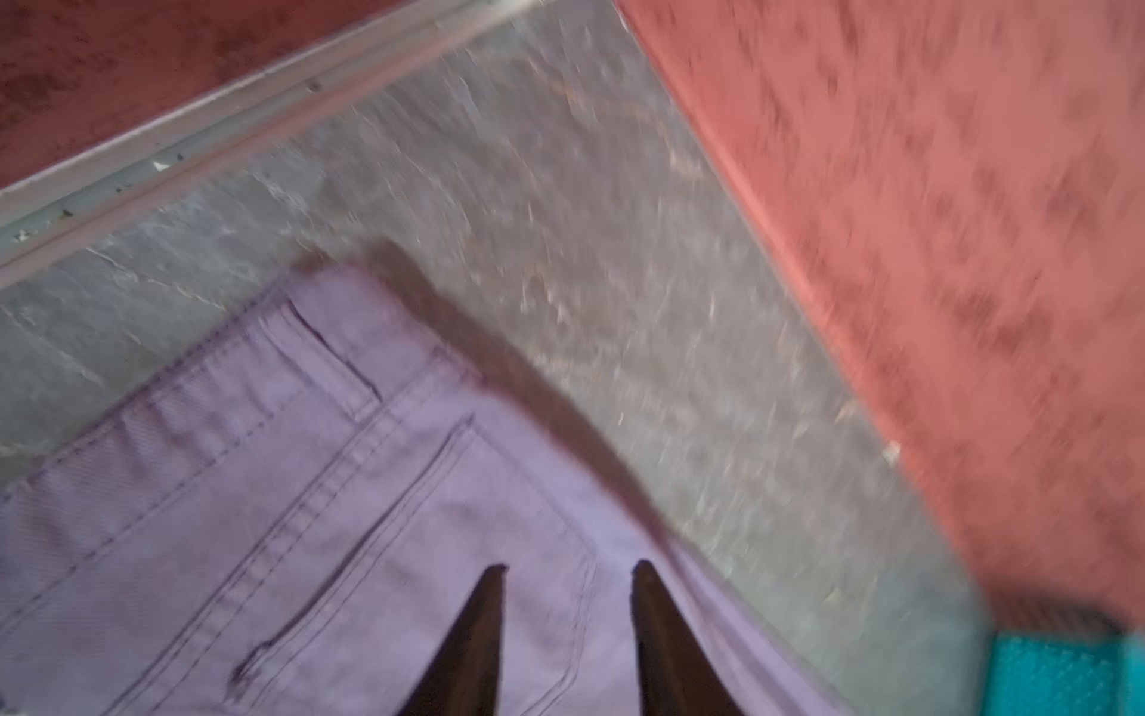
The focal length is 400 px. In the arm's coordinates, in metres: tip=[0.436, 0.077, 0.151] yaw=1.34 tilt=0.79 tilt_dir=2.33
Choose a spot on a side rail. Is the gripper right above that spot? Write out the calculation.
Side rail: pixel (186, 142)
Spot straight below the gripper: (443, 498)
Gap right in the image: about -0.136 m
Gap up in the image: about 0.180 m
Image right, in the arm's axes = (cos(yaw), sin(yaw)) = (cos(1.34), sin(1.34)) = (0.229, 0.973)
Image up, in the arm's axes = (-sin(yaw), cos(yaw)) = (-0.973, 0.229)
Move = gap right * image right + gap up * image up = -0.136 * (0.229, 0.973) + 0.180 * (-0.973, 0.229) = (-0.206, -0.091) m
Goal = tip + move = (0.436, 0.077) + (-0.206, -0.091) = (0.230, -0.014) m
Length of the move = sqrt((-0.206)^2 + (-0.091)^2) = 0.225 m
Lined up (within 0.02 m)? 0.225 >= 0.02, so no
